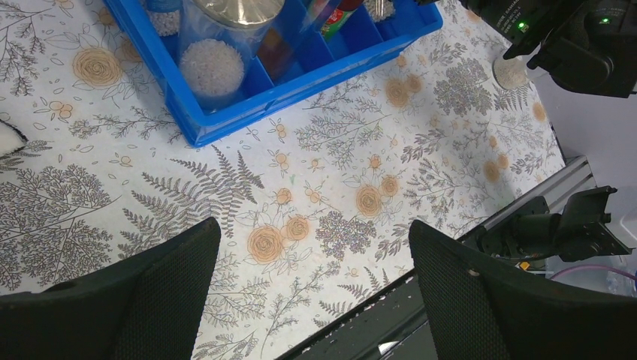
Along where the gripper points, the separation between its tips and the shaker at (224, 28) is 13.0 centimeters.
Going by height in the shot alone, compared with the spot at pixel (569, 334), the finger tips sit higher.
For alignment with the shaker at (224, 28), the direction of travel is left.
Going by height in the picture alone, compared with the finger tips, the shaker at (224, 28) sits higher.
